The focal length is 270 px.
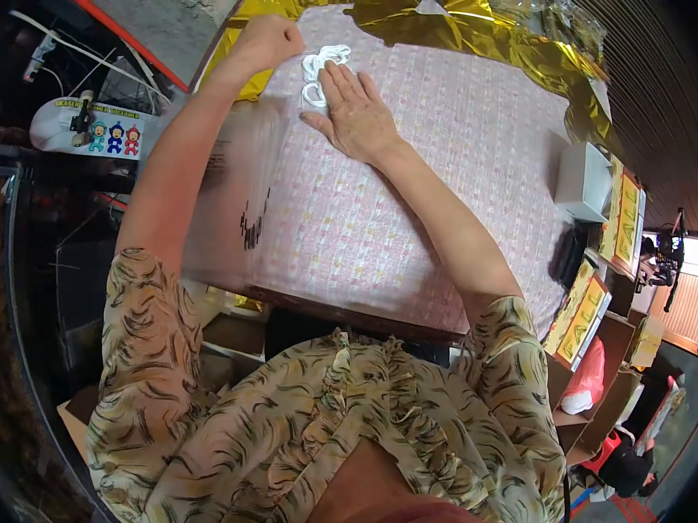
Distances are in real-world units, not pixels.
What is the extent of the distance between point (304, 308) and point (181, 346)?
0.190 meters

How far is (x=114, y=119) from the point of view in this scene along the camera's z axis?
570 millimetres

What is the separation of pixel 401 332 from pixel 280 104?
0.380 metres

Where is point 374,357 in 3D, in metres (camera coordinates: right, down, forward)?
(0.031, 0.114, 0.306)

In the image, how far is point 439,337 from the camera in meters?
0.383

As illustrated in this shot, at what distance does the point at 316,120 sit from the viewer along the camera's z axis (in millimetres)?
330

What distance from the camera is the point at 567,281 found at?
0.368m

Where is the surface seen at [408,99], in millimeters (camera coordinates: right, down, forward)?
(93, -247, 350)

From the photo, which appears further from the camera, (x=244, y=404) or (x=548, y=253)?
(x=548, y=253)

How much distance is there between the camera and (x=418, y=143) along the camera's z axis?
358 millimetres

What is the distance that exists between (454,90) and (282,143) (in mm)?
288

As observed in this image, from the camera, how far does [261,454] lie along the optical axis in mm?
148

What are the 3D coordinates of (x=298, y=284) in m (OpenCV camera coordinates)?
(-0.070, 0.032, 0.366)

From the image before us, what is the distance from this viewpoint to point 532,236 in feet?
1.230

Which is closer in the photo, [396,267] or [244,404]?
[244,404]

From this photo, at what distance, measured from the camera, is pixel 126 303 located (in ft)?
0.538

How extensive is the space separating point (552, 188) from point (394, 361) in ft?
1.315

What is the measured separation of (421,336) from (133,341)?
36.1 centimetres

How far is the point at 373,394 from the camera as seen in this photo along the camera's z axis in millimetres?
246

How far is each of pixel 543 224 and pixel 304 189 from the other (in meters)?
0.398
